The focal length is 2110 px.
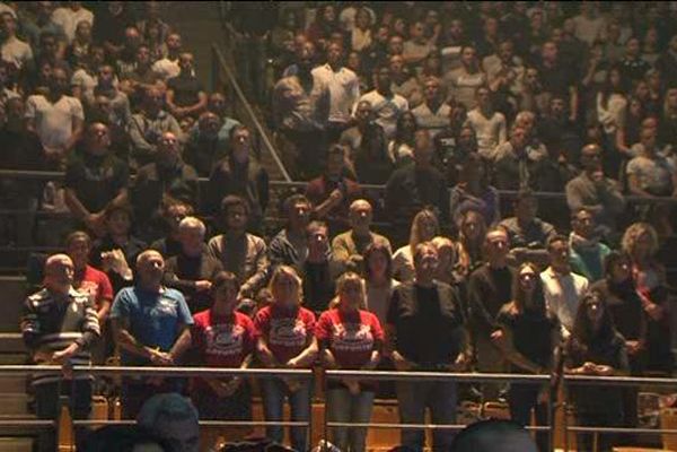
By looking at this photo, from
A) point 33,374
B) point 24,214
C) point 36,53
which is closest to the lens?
point 33,374

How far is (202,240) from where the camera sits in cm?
1577

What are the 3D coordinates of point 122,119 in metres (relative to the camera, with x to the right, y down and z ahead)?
(-2.01, -0.99, 19.69)

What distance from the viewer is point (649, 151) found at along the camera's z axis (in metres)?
20.7

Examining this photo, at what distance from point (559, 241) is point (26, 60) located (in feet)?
22.1

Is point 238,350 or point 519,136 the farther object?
point 519,136

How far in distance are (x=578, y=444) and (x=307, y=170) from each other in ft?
22.1

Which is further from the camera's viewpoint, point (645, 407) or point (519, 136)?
point (519, 136)

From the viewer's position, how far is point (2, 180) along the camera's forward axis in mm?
18109

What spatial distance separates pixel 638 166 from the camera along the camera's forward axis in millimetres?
20516

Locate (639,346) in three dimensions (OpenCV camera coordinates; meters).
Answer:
(2.22, 0.89, 15.58)

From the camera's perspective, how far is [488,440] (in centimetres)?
539

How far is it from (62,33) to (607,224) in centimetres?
670

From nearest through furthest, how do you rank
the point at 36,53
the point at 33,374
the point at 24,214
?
the point at 33,374 < the point at 24,214 < the point at 36,53

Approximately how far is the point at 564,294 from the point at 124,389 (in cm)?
406

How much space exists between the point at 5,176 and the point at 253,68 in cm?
584

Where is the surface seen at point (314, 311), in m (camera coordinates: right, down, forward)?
(-0.18, 0.64, 15.84)

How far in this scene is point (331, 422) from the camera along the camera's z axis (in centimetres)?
1380

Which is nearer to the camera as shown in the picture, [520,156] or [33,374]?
[33,374]

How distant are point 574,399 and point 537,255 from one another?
337cm

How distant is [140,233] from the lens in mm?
16938

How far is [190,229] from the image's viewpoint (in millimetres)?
15539

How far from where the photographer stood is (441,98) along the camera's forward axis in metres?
21.5
